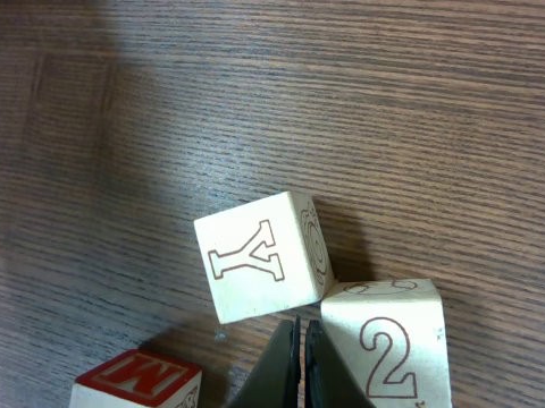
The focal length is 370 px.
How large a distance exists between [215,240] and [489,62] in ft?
0.327

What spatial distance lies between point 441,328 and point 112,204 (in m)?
0.124

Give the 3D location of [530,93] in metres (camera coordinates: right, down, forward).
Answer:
(0.079, -0.034, 0.105)

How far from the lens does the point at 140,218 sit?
145mm

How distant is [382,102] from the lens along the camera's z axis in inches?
4.66

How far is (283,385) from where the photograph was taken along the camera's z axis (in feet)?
0.202

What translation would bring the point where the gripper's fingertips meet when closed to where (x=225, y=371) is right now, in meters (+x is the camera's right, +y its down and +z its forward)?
(-0.024, 0.025, 0.038)

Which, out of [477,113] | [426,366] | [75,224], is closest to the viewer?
[426,366]

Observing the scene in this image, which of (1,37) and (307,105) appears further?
(1,37)

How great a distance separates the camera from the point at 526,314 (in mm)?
104

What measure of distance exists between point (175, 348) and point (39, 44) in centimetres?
13.7

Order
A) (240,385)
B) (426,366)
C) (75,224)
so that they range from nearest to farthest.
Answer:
(426,366)
(240,385)
(75,224)

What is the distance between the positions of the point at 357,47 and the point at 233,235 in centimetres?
7.5

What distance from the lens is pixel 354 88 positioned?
12.1cm

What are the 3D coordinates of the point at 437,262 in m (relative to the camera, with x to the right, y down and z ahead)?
(0.052, 0.018, 0.112)

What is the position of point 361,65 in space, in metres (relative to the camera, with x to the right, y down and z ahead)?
(0.030, -0.047, 0.121)

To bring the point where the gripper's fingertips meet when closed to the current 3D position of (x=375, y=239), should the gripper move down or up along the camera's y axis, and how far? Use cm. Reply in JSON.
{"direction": "up", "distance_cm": 2.3}

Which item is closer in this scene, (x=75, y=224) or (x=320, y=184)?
(x=320, y=184)

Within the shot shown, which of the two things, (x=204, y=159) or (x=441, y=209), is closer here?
(x=441, y=209)

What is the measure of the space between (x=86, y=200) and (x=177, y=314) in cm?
5.9

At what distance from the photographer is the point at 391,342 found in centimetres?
8.7

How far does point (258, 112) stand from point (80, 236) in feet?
0.286

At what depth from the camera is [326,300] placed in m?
0.094

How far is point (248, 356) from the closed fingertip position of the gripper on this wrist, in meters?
0.044

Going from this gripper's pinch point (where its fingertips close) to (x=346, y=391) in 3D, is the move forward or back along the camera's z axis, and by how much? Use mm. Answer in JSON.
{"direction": "back", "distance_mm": 36}

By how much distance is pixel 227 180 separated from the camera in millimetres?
134

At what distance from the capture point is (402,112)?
0.116m
